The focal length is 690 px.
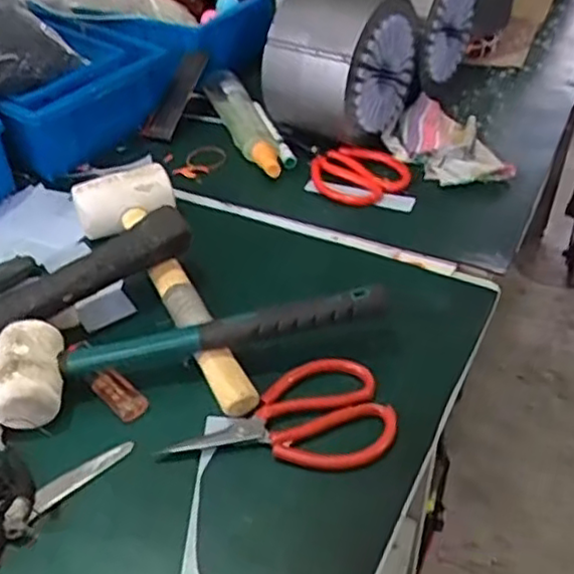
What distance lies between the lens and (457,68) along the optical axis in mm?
860

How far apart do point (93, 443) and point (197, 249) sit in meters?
0.215

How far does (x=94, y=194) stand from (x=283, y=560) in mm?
362

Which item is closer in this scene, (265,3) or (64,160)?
(64,160)

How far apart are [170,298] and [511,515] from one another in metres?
0.939

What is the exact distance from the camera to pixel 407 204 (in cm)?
66.8

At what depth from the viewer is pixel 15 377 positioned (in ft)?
1.499

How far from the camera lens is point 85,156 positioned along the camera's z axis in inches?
28.70

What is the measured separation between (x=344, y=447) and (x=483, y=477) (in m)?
0.922

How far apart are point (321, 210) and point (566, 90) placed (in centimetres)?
42.4

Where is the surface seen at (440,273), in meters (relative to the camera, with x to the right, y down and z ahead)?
(0.132, -0.011, 0.599)

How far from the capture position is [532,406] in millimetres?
1438

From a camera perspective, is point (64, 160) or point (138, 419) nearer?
point (138, 419)

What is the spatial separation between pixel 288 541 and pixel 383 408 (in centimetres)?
11.6

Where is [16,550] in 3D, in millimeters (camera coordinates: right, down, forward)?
(-162, 158, 411)

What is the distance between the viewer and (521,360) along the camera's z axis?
5.128 ft

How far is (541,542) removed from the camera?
1199 mm

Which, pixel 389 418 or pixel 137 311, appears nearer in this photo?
pixel 389 418

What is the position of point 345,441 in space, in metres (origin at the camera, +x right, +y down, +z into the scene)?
(0.040, 0.105, 0.471)

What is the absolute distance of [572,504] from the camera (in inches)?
49.52

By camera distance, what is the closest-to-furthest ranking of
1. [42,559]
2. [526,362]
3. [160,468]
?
[42,559] < [160,468] < [526,362]

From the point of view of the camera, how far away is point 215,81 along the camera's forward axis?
826 mm

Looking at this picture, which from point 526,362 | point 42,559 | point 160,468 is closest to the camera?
point 42,559
